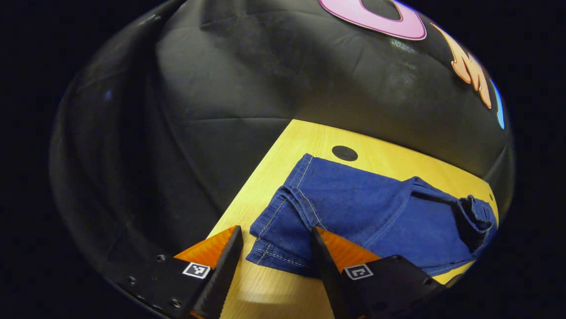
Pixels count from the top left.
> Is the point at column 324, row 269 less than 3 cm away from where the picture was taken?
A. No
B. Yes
A
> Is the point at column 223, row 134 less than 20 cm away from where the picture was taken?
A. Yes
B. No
B
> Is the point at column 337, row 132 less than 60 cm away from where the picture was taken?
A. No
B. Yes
B
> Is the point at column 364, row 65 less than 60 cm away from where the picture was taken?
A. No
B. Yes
B
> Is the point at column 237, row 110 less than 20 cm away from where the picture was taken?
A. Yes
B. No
B
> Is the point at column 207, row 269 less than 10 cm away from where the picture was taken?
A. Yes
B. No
A
